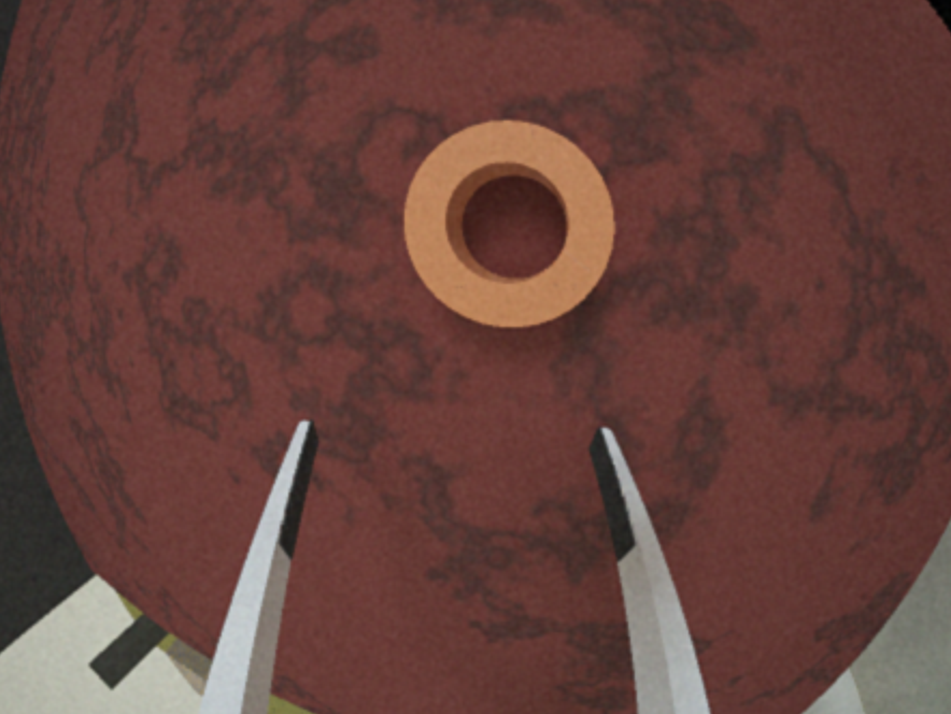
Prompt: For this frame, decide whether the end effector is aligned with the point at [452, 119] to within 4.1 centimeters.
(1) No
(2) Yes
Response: (1) No

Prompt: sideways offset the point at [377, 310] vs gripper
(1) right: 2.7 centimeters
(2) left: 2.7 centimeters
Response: (2) left: 2.7 centimeters

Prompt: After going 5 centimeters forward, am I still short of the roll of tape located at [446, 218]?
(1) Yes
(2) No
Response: (2) No

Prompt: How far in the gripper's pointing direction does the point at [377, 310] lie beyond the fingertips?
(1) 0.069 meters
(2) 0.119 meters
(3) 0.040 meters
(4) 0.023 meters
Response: (3) 0.040 meters

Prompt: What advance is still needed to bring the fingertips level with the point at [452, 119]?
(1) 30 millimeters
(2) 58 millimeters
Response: (2) 58 millimeters

